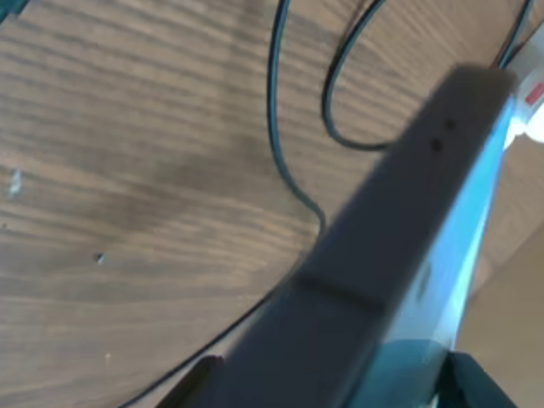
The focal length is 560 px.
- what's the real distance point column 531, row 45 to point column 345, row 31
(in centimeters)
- 19.4 cm
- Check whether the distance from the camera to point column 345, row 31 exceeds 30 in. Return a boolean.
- false
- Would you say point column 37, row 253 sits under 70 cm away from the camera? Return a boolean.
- true
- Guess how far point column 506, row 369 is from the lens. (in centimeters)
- 80.5 cm
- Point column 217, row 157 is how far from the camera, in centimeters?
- 31.0 cm
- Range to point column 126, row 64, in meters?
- 0.239 m
